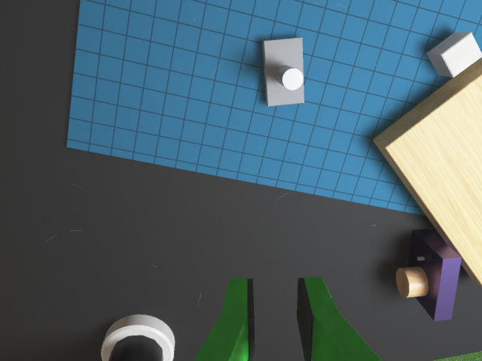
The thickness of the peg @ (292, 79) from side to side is 0.8 in.
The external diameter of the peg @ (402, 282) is 1.4 in.
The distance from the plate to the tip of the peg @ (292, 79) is 1.7 in.
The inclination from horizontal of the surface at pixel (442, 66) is 90 deg.
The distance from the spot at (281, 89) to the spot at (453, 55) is 6.8 in.
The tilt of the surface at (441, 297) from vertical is 89 deg.
